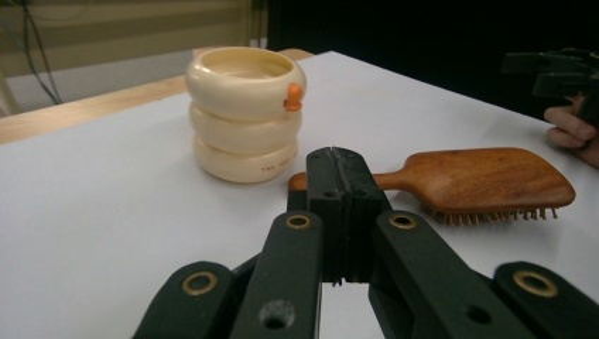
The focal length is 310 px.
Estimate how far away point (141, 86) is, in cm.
46.9
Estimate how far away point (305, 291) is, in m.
0.053
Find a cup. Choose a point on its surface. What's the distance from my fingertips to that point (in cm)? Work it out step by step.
Where the fingertips would meet: at (326, 174), depth ≈ 11.2 cm
Cup: at (243, 112), depth ≈ 23.7 cm
Forward = object depth - fingertip depth = 23.7 - 11.2 = 12.5 cm
Right of the fingertips ≈ -5.3 cm
Down from the fingertips ≈ -4.6 cm
Distance = sqrt(forward^2 + right^2 + down^2) = sqrt(12.5^2 + (-5.3)^2 + (-4.6)^2) = 14.3 cm
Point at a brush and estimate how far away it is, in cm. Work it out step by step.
Pixel: (488, 175)
Edges: (472, 148), (475, 223)
Size in pixels = sqrt((475 - 472)^2 + (223 - 148)^2) = 75 px
Real size ≈ 6.9 cm
Distance = focal length * real size / size in pixels = 310 * 6.9 / 75 = 28.5 cm
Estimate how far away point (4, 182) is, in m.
0.256
